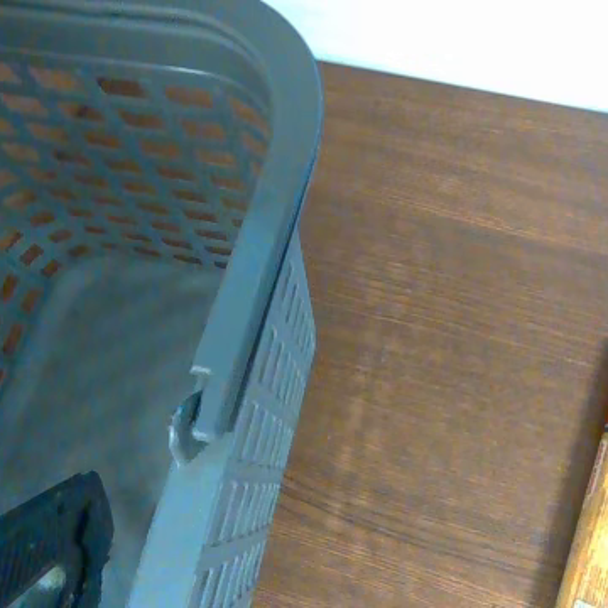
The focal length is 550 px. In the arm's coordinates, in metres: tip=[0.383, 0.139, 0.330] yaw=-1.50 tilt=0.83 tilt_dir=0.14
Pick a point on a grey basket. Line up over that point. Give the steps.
Grey basket: pixel (80, 135)
Spot straight below the gripper: (414, 516)
Gap right in the image ≈ -0.188 m
Gap up in the image ≈ 0.202 m
Image right, in the arm's axes = (cos(yaw), sin(yaw)) = (cos(-1.50), sin(-1.50)) = (0.071, -0.997)
Image up, in the arm's axes = (-sin(yaw), cos(yaw)) = (0.997, 0.071)
Move = gap right × image right + gap up × image up = -0.188 × (0.071, -0.997) + 0.202 × (0.997, 0.071) = (0.188, 0.202) m
New position = tip + move = (0.383, 0.139) + (0.188, 0.202) = (0.571, 0.341) m
Distance to move = √(0.188² + 0.202²) = 0.276 m
Already lined up (within 0.02 m)? 0.276 ≥ 0.02, so no
